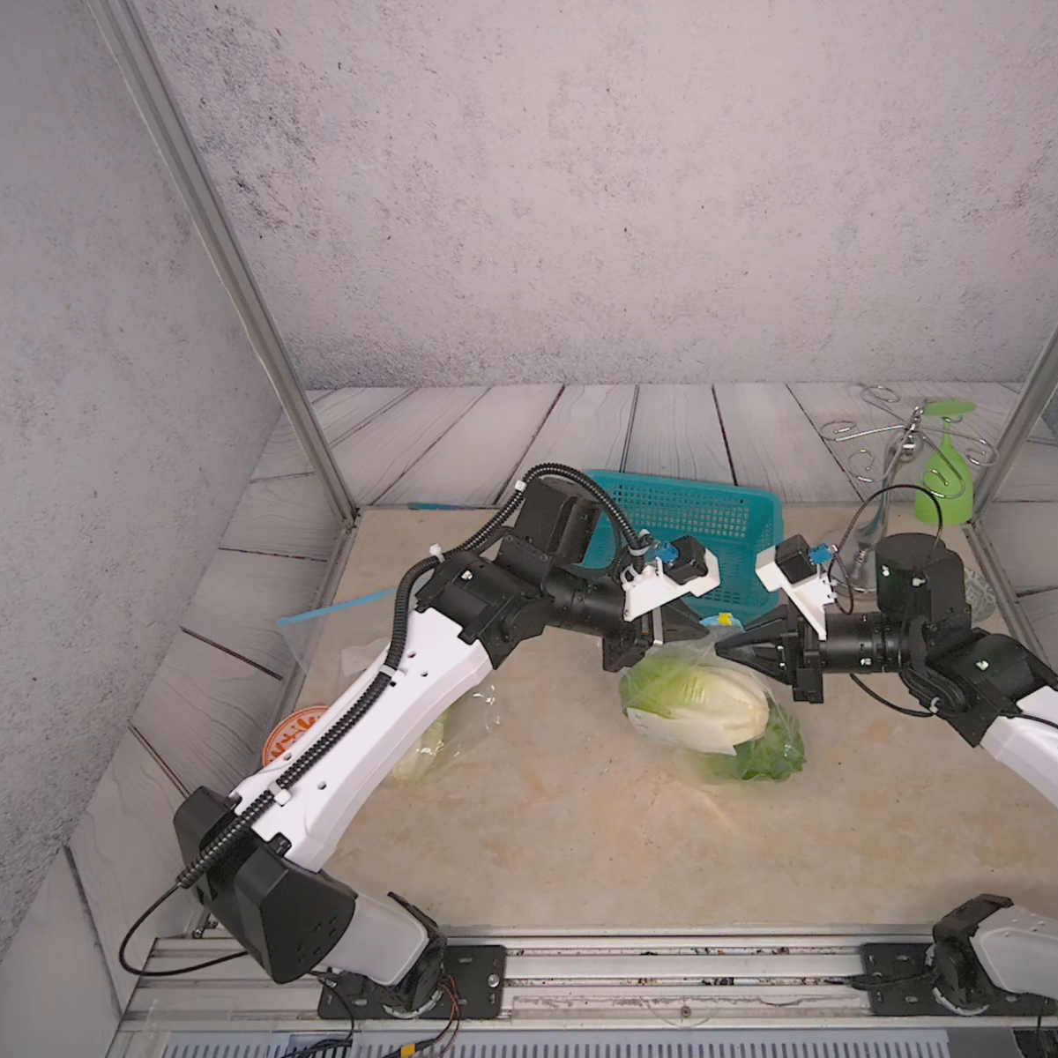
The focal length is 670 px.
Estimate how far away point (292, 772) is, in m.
0.426
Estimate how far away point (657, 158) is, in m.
0.835
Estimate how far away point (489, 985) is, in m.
0.739
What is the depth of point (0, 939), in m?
0.582
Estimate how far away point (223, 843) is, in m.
0.396
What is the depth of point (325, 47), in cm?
74.5
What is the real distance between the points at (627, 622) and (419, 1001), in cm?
44.3
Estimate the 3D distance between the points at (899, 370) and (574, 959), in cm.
95.9
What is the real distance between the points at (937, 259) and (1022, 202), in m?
0.113
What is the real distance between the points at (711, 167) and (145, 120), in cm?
66.5
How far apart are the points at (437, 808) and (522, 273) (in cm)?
74.3
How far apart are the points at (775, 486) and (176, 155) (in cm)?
99.1
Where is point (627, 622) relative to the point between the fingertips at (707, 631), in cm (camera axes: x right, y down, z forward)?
-8.0, -1.6, -6.3
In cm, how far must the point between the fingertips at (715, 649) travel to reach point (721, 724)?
10.8
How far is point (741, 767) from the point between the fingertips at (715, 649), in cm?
17.5
